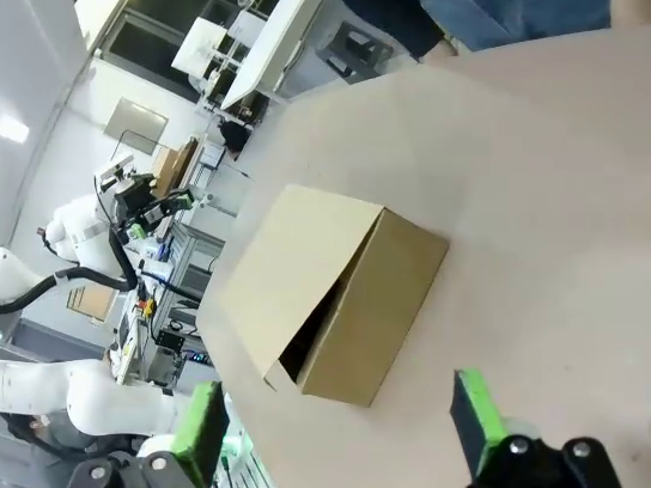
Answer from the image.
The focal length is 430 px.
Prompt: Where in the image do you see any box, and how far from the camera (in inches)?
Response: <324, 293>, 15 inches

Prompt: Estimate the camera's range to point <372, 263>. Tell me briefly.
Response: 15 inches from the camera.

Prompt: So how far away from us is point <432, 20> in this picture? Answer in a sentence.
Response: It's roughly 21 inches from the lens.

